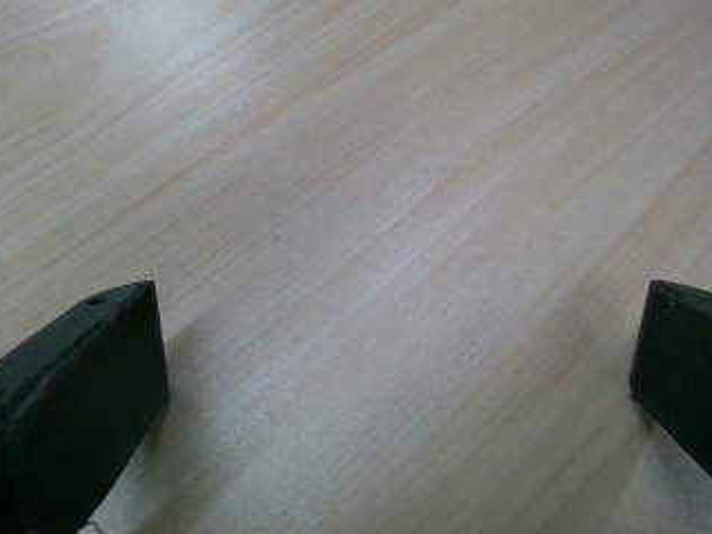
the spot at (x=38, y=323) depth estimate: 11 cm.
the spot at (x=448, y=412) depth estimate: 10 cm.
the spot at (x=199, y=65) depth estimate: 15 cm.
the spot at (x=419, y=497) depth estimate: 9 cm.
the spot at (x=121, y=92) depth estimate: 14 cm.
the spot at (x=459, y=87) depth estimate: 14 cm.
the spot at (x=90, y=183) depth estimate: 13 cm.
